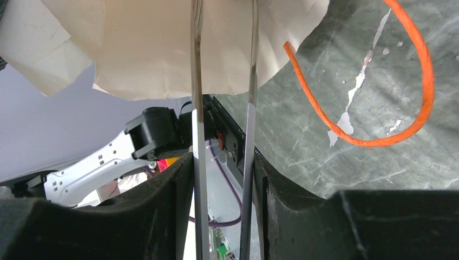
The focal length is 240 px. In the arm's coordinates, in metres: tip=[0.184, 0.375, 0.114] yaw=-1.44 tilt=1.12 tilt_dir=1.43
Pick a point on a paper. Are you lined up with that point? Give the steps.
Paper: at (125, 34)
Where the gripper would land, going straight down: (344, 118)
Error right in the picture ≈ -0.113 m
Error up in the picture ≈ 0.054 m
Picture right, in the arm's axes = (cos(yaw), sin(yaw)) = (cos(-1.44), sin(-1.44)) = (0.130, -0.991)
Picture up, in the arm's axes = (-sin(yaw), cos(yaw)) = (0.991, 0.130)
Move = error right · picture right + error up · picture up = -0.113 · (0.130, -0.991) + 0.054 · (0.991, 0.130) = (0.039, 0.119) m
Goal = tip + move = (0.184, 0.375) + (0.039, 0.119) = (0.223, 0.494) m
Distance to move = √(0.039² + 0.119²) = 0.125 m
Lined up (within 0.02 m)? 0.125 ≥ 0.02, so no
